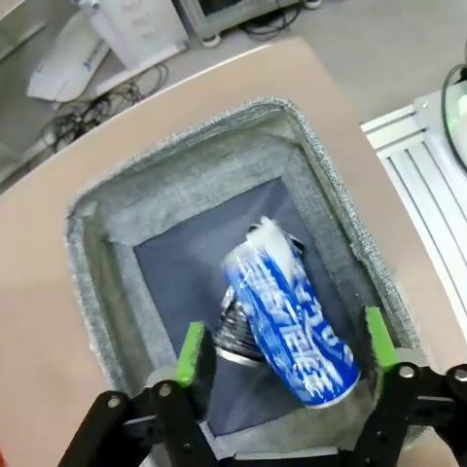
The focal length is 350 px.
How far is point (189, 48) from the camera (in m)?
1.397
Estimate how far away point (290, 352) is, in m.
0.242
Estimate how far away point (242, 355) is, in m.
0.269
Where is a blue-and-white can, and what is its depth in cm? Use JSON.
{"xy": [297, 340], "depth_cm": 24.2}
